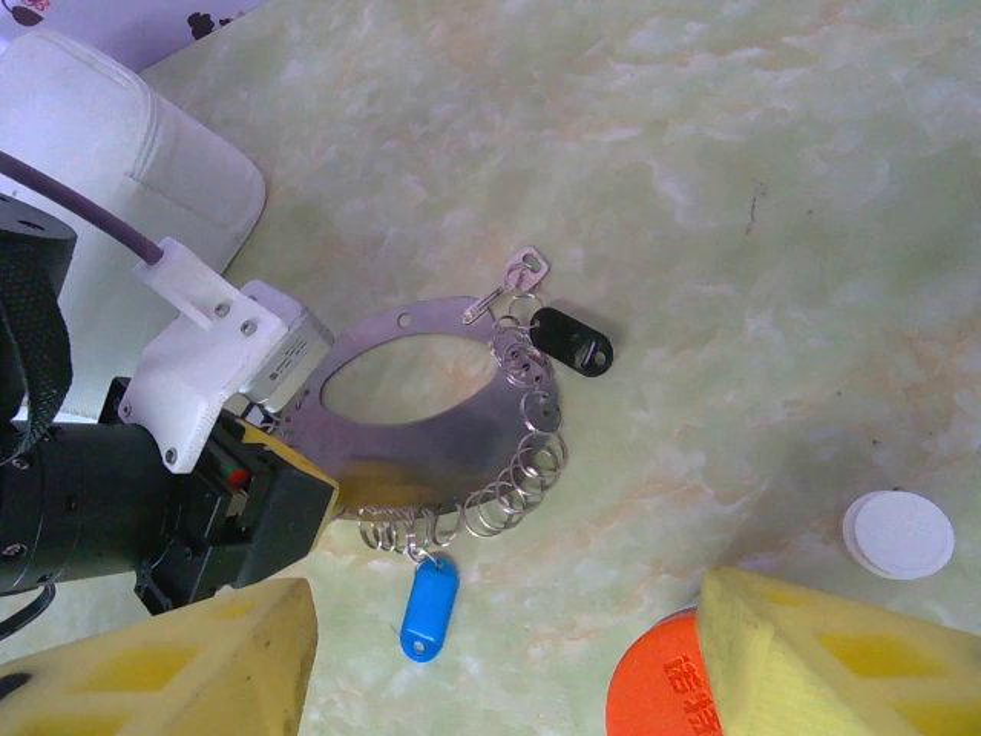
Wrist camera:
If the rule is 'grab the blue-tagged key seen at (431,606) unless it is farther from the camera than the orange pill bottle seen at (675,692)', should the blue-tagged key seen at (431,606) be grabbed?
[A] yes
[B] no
[B]
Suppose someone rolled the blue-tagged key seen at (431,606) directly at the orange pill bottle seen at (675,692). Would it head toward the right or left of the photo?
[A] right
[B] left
[A]
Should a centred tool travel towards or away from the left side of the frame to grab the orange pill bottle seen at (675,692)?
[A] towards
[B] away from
[B]
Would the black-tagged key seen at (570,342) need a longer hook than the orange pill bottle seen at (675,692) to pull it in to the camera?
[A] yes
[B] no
[A]
